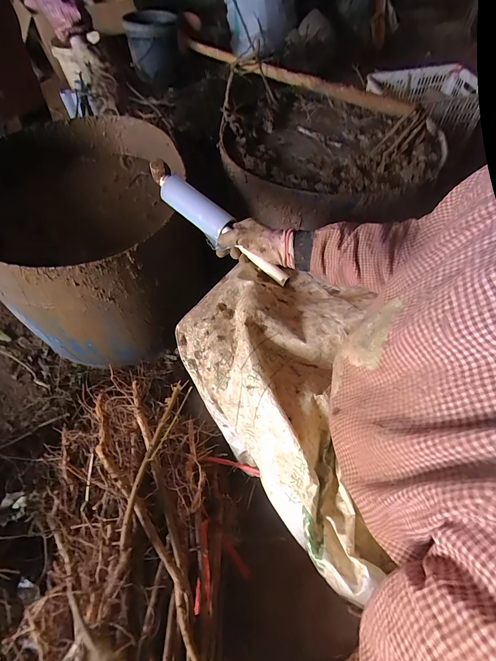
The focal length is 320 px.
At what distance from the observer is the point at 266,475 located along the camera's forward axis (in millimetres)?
444

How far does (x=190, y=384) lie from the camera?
1.945 ft

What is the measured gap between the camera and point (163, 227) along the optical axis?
0.629 meters

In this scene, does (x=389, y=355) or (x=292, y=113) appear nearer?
(x=389, y=355)

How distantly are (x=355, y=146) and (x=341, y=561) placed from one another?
2.875ft

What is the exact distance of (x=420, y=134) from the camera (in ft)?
2.549

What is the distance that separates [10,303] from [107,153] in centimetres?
52.9

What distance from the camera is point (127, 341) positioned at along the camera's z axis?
791 mm

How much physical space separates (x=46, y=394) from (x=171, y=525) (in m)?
0.539

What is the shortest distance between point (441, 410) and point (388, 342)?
0.214 feet

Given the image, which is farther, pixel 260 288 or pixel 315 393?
pixel 260 288

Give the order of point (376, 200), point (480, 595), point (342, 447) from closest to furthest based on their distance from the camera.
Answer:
point (480, 595), point (342, 447), point (376, 200)

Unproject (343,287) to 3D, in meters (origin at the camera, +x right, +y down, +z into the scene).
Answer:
(0.156, -0.071, 0.529)

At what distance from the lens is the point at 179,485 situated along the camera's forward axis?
54.9cm

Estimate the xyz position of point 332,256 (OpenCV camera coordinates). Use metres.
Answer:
(0.128, -0.113, 0.493)

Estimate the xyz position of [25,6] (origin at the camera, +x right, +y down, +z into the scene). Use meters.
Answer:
(-1.171, -1.709, 1.713)

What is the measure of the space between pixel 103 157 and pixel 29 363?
0.633m

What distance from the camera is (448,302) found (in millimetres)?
202

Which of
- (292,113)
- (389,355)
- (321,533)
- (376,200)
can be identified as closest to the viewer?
(389,355)

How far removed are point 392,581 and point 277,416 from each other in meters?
0.219

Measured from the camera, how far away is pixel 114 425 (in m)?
0.652

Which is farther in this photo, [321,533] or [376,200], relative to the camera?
[376,200]

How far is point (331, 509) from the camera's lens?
38.9 centimetres
